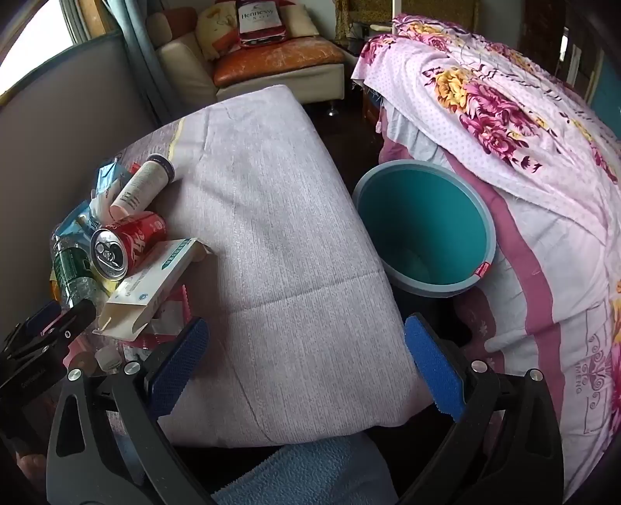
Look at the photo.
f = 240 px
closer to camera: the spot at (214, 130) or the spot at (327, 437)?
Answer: the spot at (327, 437)
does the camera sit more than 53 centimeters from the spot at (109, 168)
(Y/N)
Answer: N
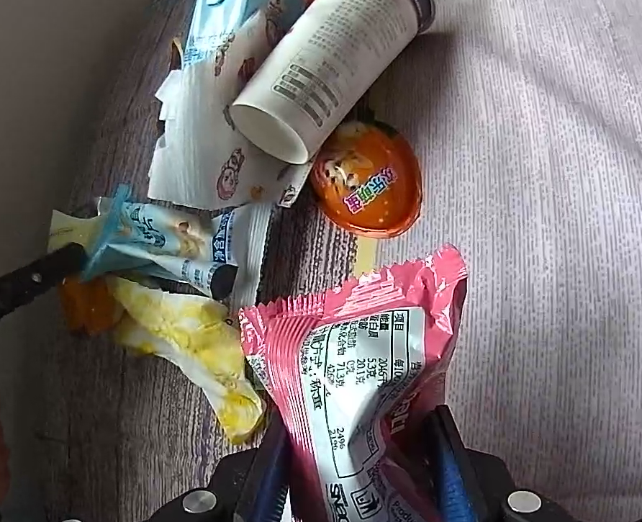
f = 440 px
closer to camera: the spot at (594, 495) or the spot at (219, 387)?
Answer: the spot at (594, 495)
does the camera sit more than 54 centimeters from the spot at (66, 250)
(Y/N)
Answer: N
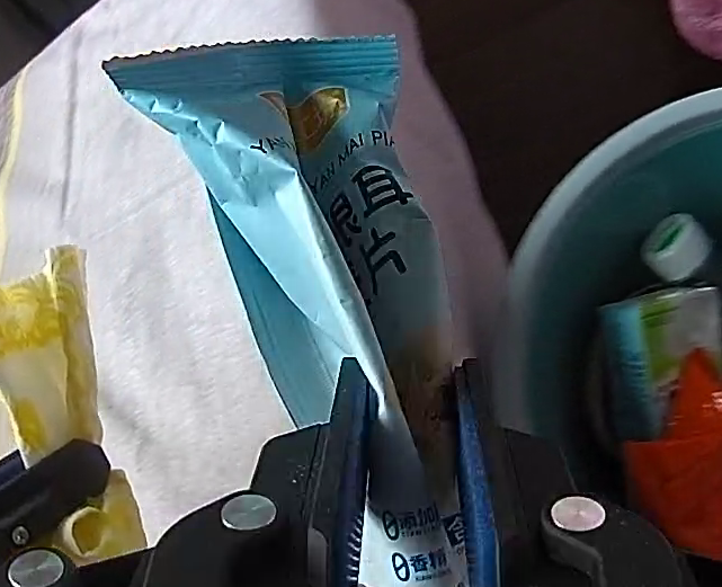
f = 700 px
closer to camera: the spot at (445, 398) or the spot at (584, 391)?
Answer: the spot at (445, 398)
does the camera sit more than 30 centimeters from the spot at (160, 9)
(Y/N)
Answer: Y
